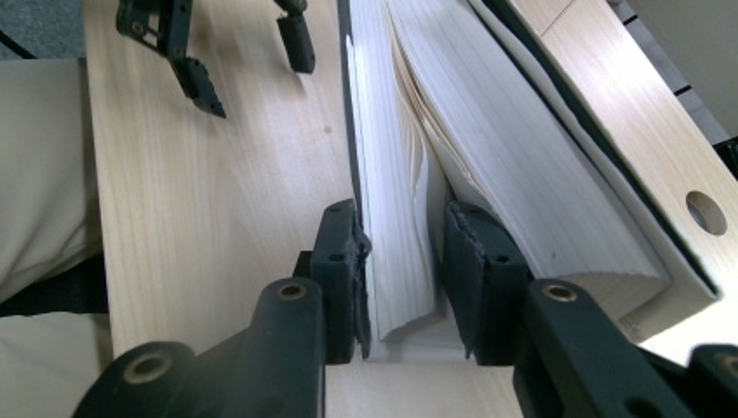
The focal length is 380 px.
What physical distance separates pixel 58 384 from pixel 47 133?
0.185m

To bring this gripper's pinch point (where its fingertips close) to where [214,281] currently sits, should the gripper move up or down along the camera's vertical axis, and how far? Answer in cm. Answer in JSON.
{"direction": "down", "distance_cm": 3.6}

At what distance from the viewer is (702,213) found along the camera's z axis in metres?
0.388

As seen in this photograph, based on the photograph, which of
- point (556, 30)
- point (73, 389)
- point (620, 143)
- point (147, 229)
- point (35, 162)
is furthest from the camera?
point (556, 30)

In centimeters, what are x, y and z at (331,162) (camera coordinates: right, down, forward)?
(-2.7, -3.3, 27.7)

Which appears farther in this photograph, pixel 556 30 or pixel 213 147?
pixel 556 30

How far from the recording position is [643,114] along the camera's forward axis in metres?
0.424

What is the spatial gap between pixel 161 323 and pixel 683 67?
2.420 ft

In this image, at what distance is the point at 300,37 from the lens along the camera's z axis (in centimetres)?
27.6

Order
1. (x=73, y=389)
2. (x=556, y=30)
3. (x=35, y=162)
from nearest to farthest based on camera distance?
(x=73, y=389)
(x=35, y=162)
(x=556, y=30)

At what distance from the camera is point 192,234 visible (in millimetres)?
228

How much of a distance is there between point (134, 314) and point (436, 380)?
0.585ft

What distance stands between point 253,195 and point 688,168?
17.77 inches

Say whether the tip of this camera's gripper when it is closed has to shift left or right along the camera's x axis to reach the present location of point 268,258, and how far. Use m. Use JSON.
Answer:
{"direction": "left", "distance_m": 0.071}

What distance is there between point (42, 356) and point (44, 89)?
204mm

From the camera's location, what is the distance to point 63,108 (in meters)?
0.299

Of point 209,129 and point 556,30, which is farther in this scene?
point 556,30

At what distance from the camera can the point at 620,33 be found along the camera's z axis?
485 mm

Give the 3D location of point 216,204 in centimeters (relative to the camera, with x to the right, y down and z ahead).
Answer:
(-9.6, -0.2, 24.0)

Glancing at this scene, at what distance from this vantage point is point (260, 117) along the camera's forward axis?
275 mm

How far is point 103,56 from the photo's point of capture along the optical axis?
0.259 meters

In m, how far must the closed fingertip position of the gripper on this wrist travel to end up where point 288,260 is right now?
0.142

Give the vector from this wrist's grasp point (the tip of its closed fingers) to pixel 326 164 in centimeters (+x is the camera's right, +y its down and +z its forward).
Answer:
(-3.9, -3.8, 16.3)

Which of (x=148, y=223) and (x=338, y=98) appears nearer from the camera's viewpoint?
(x=148, y=223)

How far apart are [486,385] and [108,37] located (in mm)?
352

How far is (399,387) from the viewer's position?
227 millimetres

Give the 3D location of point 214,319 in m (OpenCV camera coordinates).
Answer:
(-0.087, 0.063, 0.213)
